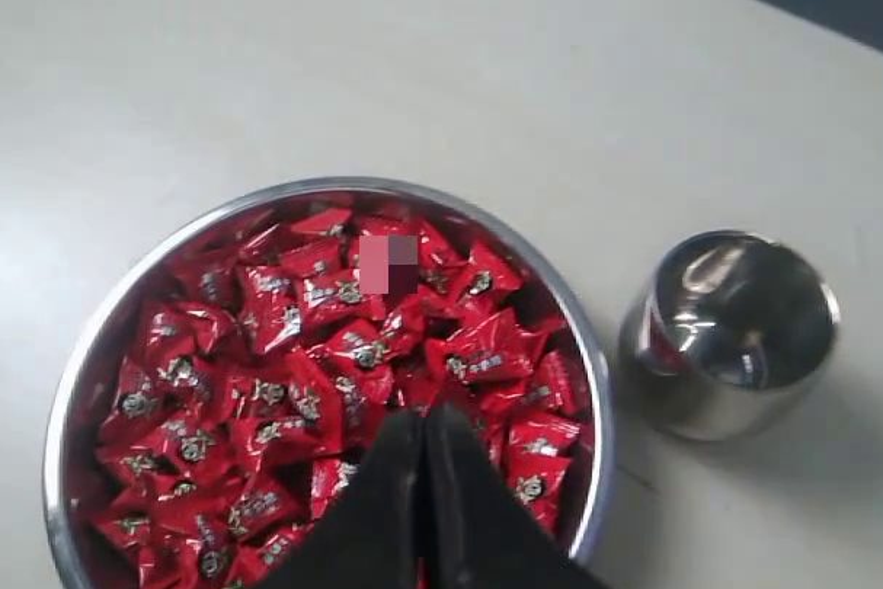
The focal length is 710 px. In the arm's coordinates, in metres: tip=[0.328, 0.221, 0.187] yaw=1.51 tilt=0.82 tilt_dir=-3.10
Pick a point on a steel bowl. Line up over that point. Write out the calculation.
Steel bowl: at (96, 578)
Where the gripper would land: (464, 562)
Error right in the picture ≈ -0.140 m
Error up in the picture ≈ -0.009 m
Picture right, in the arm's axes = (cos(yaw), sin(yaw)) = (cos(1.51), sin(1.51)) = (0.061, 0.998)
Picture up, in the arm's axes = (-sin(yaw), cos(yaw)) = (-0.998, 0.061)
Move = error right × picture right + error up × picture up = -0.140 × (0.061, 0.998) + (-0.009) × (-0.998, 0.061) = (0.000, -0.140) m
New position = tip + move = (0.328, 0.221) + (0.000, -0.140) = (0.328, 0.081) m
Distance to move = √(0.000² + (-0.140)²) = 0.140 m
Lined up before the move (within 0.02 m)? 0.140 ≥ 0.02, so no
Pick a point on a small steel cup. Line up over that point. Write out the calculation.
Small steel cup: at (729, 333)
Where the gripper would land: (464, 562)
Error right in the picture ≈ 0.120 m
Error up in the picture ≈ 0.096 m
Picture right, in the arm's axes = (cos(yaw), sin(yaw)) = (cos(1.51), sin(1.51)) = (0.061, 0.998)
Picture up, in the arm's axes = (-sin(yaw), cos(yaw)) = (-0.998, 0.061)
Move = error right × picture right + error up × picture up = 0.120 × (0.061, 0.998) + 0.096 × (-0.998, 0.061) = (-0.088, 0.126) m
New position = tip + move = (0.328, 0.221) + (-0.088, 0.126) = (0.240, 0.347) m
Distance to move = √((-0.088)² + 0.126²) = 0.154 m
Lined up before the move (within 0.02 m)? 0.154 ≥ 0.02, so no
